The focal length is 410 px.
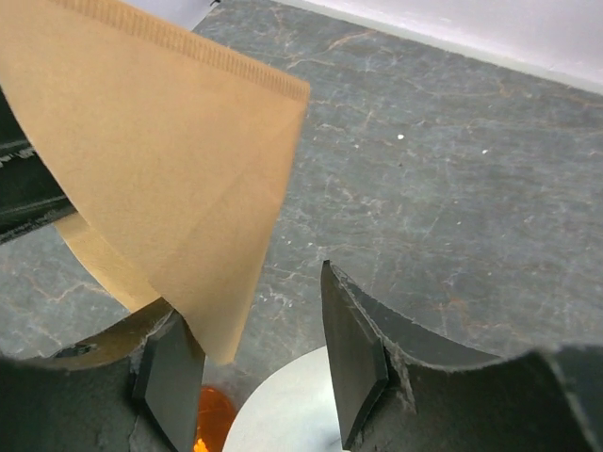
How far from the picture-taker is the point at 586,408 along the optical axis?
3.2 cm

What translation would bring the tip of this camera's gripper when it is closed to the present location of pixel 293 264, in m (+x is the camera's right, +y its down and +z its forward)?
(0.003, 0.028, 0.334)

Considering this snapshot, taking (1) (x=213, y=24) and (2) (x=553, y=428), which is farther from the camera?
(1) (x=213, y=24)

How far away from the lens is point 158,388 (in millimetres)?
76

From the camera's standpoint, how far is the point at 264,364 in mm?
439

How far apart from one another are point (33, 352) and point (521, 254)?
0.60 meters

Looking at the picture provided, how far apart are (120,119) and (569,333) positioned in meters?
0.43

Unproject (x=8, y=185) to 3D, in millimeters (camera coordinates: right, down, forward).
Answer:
(-92, -13, 121)

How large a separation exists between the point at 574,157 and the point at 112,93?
496 mm

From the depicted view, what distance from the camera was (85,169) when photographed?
0.09 meters

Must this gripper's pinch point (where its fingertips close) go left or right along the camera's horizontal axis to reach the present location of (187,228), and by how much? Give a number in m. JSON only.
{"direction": "left", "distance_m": 0.018}

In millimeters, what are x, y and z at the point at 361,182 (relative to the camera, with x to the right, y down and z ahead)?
(73, -54, 509)

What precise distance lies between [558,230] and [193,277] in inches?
16.80

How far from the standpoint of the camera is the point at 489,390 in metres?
0.04

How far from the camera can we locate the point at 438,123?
0.52 meters

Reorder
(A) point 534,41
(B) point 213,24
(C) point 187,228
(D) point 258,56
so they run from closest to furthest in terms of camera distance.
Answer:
(C) point 187,228, (A) point 534,41, (D) point 258,56, (B) point 213,24

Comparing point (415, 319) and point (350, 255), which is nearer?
point (415, 319)

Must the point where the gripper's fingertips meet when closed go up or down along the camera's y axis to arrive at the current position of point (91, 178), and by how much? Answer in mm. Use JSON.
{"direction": "up", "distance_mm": 29}

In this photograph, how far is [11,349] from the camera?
0.53 meters

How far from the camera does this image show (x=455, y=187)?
475 mm

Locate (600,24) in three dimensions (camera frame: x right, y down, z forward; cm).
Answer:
(31.5, -21.3, 45.4)

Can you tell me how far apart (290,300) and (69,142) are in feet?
1.28

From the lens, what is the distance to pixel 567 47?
0.49m

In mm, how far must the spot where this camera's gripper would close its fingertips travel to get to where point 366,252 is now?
330

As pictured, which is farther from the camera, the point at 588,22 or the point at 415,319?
the point at 588,22

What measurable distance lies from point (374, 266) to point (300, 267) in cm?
8.5

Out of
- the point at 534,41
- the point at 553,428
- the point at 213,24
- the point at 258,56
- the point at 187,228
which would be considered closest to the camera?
the point at 553,428
